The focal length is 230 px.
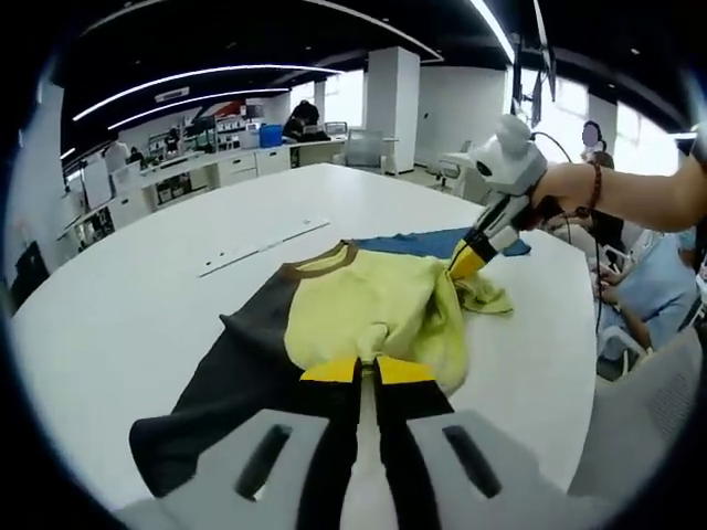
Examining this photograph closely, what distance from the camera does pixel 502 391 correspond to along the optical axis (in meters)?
0.18

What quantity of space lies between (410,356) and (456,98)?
5.19 m

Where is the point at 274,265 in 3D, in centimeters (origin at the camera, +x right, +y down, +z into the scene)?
(-14.5, 0.7, 35.7)

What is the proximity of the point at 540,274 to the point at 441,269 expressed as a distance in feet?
0.86

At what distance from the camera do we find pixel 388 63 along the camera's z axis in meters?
3.14

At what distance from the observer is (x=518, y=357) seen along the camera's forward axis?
21.5 centimetres

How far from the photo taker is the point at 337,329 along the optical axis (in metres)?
0.24

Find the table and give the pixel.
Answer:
[133, 298]

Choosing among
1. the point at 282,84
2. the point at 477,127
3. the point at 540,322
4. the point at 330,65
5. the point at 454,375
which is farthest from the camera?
the point at 282,84

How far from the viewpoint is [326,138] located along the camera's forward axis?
251.5cm

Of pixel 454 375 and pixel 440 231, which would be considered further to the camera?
pixel 440 231

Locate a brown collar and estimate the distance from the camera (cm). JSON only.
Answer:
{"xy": [326, 260], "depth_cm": 37.1}

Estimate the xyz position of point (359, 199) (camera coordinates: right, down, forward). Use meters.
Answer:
(-0.014, -0.171, 0.633)

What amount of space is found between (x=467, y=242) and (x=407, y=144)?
4500 millimetres

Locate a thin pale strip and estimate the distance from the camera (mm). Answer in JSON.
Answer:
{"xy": [265, 245], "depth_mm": 406}

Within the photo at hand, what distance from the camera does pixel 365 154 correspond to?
264.9 centimetres

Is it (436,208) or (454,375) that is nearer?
(454,375)

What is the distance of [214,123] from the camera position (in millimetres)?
3735

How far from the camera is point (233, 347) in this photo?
0.705ft

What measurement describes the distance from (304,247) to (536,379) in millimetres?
404
